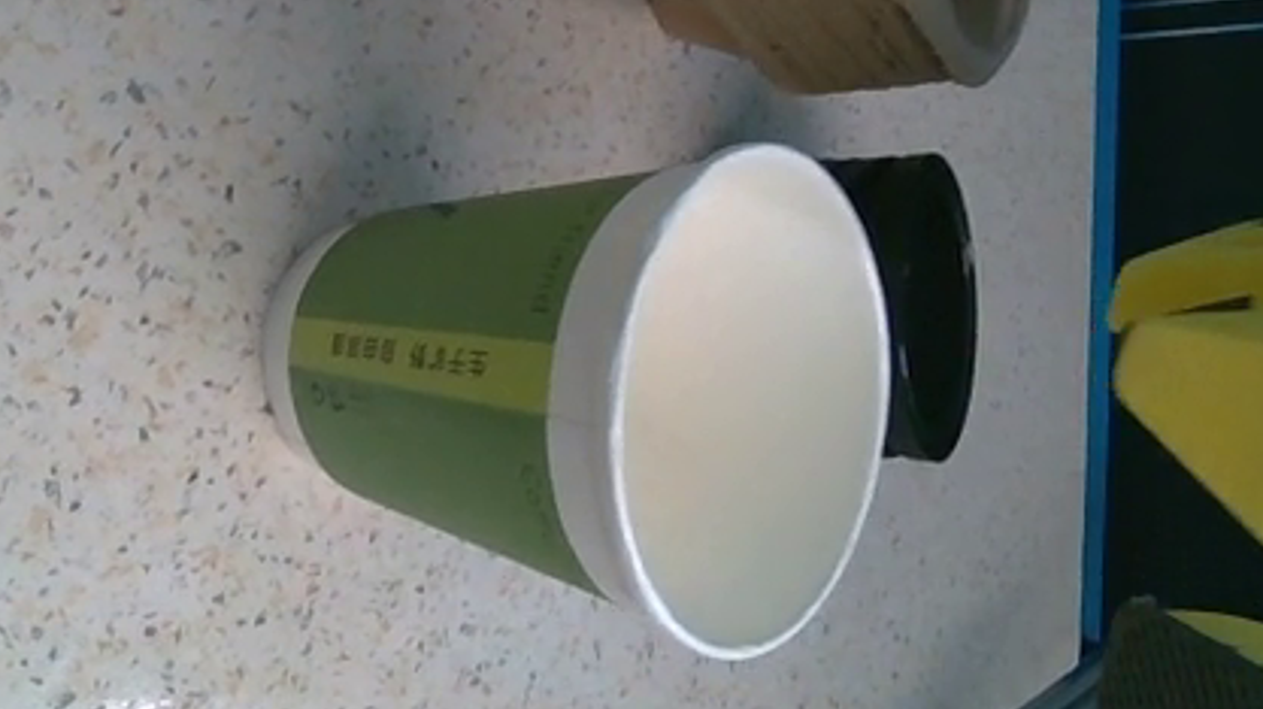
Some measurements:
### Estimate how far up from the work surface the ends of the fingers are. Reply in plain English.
The fingertips are 0.155 m off the work surface.

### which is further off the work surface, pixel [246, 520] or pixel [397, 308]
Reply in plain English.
The one that's higher is pixel [397, 308].

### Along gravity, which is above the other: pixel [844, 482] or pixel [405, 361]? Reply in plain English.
Of pixel [844, 482] and pixel [405, 361], pixel [844, 482] is higher.

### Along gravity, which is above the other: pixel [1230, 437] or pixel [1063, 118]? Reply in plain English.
Of pixel [1230, 437] and pixel [1063, 118], pixel [1230, 437] is higher.

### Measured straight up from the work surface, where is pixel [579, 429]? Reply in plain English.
Relative to the work surface, the height of pixel [579, 429] is 0.103 m.

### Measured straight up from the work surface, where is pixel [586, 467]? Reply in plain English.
Relative to the work surface, the height of pixel [586, 467] is 0.104 m.

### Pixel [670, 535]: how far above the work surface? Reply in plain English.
Relative to the work surface, the height of pixel [670, 535] is 0.080 m.

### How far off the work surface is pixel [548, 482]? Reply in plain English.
Measured up from the work surface, pixel [548, 482] is at 0.095 m.

